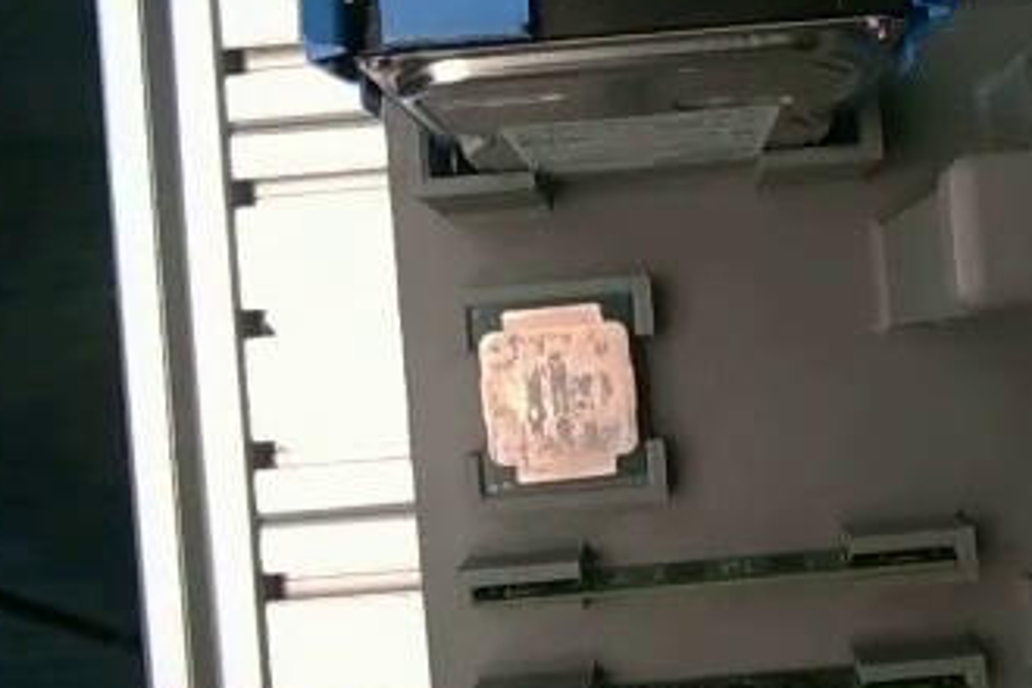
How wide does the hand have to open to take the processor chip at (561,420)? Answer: 43 mm
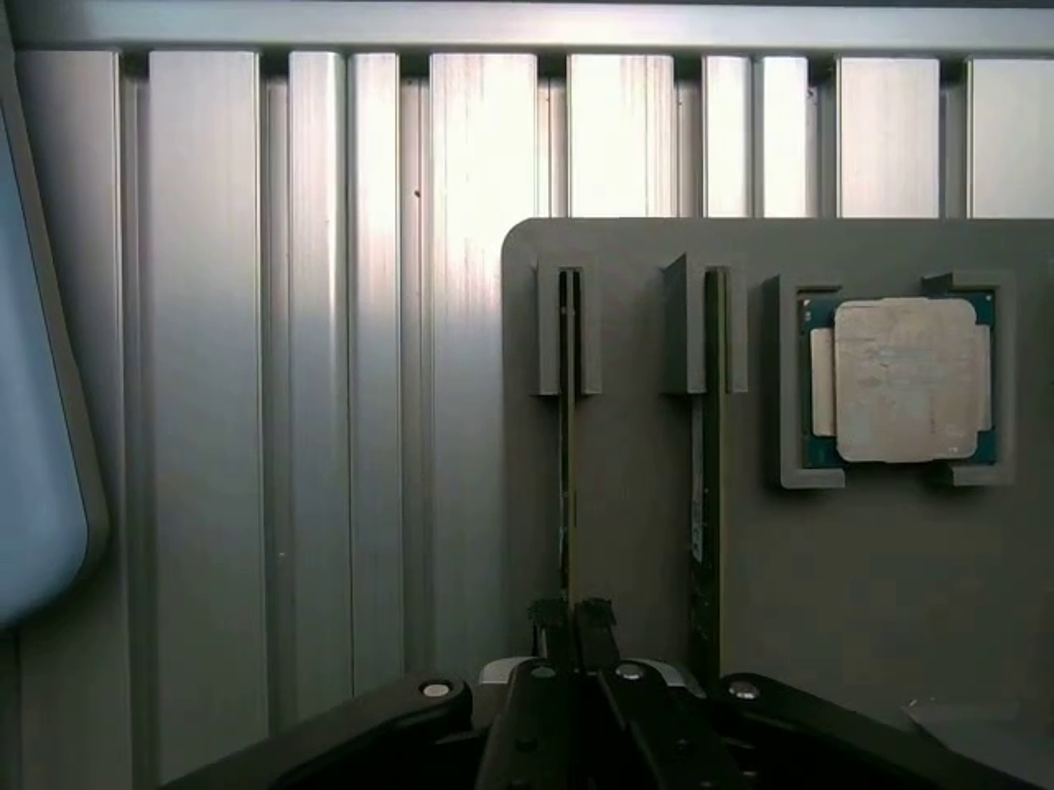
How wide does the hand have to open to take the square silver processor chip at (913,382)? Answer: 41 mm
